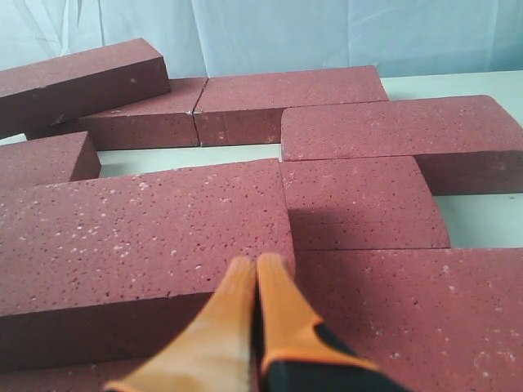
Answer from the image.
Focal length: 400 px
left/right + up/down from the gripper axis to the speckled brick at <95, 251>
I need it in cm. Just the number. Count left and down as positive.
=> 9.6, 5.2
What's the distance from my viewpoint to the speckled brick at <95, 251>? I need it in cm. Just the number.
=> 24.1
